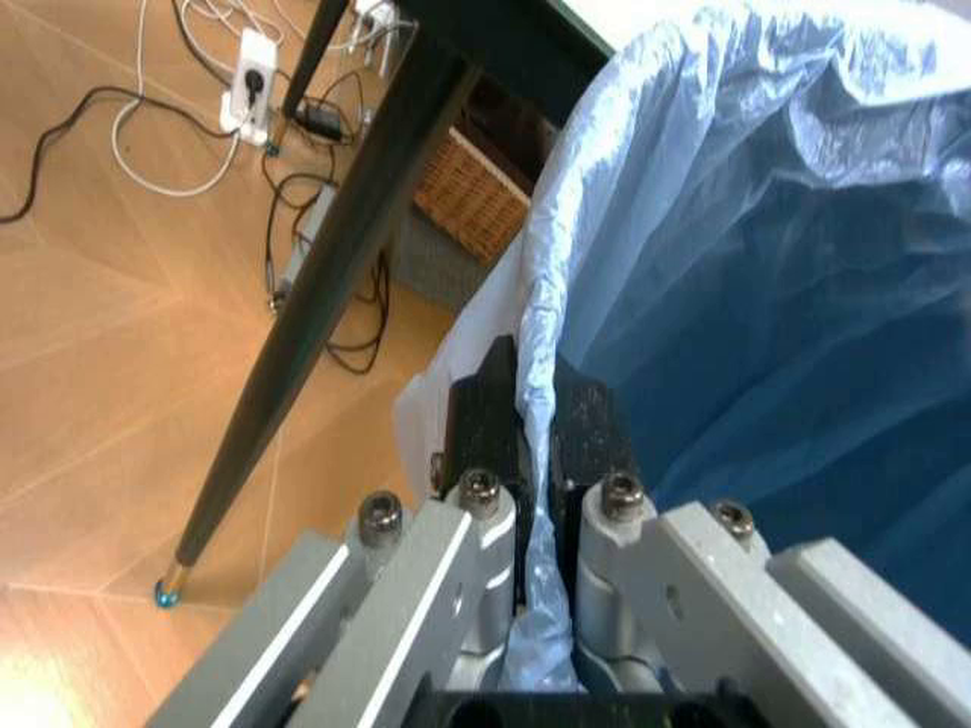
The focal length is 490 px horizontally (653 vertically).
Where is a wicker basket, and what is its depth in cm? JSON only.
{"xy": [471, 197], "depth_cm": 111.6}
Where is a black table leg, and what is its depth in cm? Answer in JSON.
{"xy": [433, 82], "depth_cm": 31.4}
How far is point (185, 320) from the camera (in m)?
0.85
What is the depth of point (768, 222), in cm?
17.3
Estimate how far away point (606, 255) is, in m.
0.16
